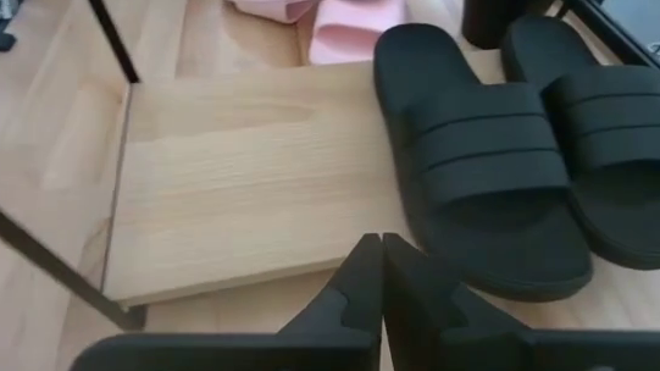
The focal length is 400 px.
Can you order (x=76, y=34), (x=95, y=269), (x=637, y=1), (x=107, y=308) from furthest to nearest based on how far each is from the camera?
(x=637, y=1), (x=76, y=34), (x=95, y=269), (x=107, y=308)

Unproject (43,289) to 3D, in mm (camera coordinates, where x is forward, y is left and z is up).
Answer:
(278, 195, -71)

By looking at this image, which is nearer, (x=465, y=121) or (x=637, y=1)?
(x=465, y=121)

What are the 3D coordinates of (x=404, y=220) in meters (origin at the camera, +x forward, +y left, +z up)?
(0.260, -0.049, -0.023)

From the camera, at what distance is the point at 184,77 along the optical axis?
418 mm

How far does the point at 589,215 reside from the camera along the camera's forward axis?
0.23 m

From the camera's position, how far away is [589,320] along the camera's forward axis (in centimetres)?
26.7

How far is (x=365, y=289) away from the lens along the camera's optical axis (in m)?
0.07

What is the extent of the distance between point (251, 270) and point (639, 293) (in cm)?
27.6

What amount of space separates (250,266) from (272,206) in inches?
1.70

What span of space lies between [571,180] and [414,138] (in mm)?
105

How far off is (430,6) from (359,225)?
0.40 metres

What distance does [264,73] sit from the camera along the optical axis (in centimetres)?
34.5

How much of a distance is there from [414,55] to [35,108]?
356 millimetres

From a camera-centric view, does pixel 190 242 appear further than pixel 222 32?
No

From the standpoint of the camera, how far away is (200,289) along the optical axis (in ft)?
0.77

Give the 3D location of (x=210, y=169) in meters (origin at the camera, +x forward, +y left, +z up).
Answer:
(0.279, 0.082, 0.011)

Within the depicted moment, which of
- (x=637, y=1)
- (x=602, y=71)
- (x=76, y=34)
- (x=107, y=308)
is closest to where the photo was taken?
(x=107, y=308)

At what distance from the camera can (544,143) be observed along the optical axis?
23.0cm

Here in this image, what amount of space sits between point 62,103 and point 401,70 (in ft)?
1.07

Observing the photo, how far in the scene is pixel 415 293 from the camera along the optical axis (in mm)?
71

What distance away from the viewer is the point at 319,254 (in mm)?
242
